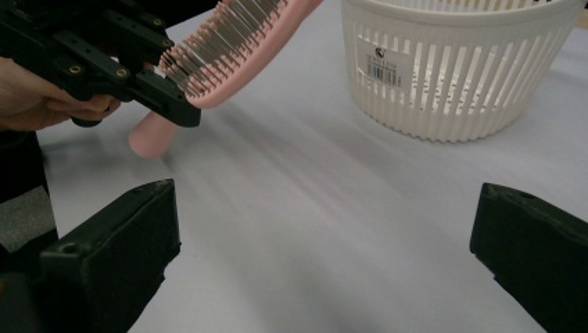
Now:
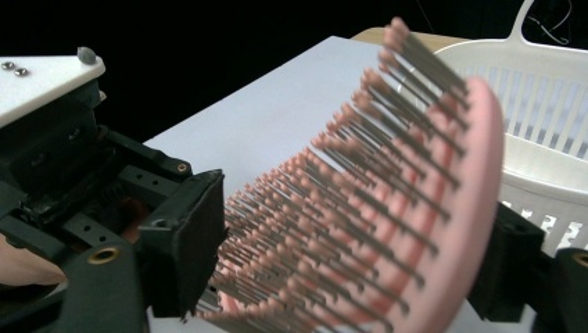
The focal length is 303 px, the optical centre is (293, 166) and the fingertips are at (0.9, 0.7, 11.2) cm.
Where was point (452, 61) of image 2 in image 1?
out of view
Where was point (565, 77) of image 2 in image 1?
out of view
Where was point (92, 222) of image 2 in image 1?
[78, 39]
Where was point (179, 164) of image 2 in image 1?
[155, 19]
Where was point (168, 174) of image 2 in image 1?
[146, 24]
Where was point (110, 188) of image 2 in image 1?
[92, 22]
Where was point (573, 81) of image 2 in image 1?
out of view
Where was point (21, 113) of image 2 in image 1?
out of view
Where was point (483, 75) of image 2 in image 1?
out of view
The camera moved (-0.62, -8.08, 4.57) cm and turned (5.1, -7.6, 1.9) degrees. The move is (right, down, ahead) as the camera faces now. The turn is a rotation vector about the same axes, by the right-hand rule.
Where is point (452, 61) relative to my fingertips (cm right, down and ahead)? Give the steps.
In image 1: out of view, so can't triangulate
Estimated depth: about 21.8 cm
Right of the camera: about 11.6 cm
Down from the camera: about -7.6 cm
Offset = (right, down, depth) - fingertips = (11.6, -7.6, 21.8) - (0.9, 0.7, 11.2) = (10.7, -8.3, 10.6) cm
Between the fingers? no
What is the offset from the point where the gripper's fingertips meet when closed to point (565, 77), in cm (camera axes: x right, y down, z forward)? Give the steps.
In image 1: out of view, so can't triangulate
Estimated depth: about 18.1 cm
Right of the camera: about 16.4 cm
Down from the camera: about -5.4 cm
Offset = (right, down, depth) - fingertips = (16.4, -5.4, 18.1) - (0.9, 0.7, 11.2) = (15.5, -6.1, 6.9) cm
Between the fingers? no
